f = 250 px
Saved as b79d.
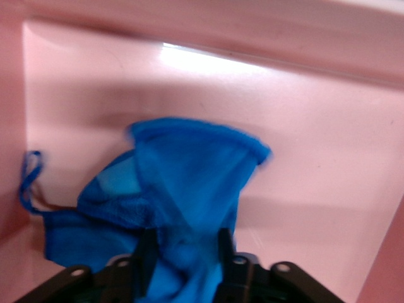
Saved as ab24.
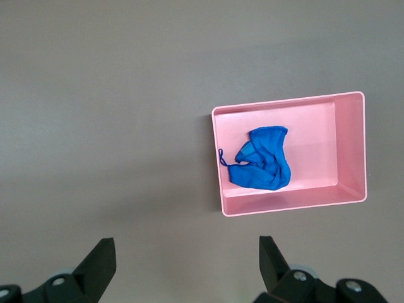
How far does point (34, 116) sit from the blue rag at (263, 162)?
0.59 metres

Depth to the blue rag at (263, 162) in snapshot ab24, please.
0.61 metres

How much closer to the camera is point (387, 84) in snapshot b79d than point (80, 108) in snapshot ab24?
0.44 metres

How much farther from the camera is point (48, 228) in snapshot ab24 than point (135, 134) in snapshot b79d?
0.50 metres

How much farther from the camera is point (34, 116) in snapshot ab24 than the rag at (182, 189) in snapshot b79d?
0.46 metres

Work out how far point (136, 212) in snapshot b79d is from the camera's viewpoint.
0.18 metres

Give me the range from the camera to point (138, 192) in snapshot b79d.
0.17 metres

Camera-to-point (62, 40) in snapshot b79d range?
0.15 metres

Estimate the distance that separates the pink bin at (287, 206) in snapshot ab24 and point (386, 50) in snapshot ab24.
0.45 metres

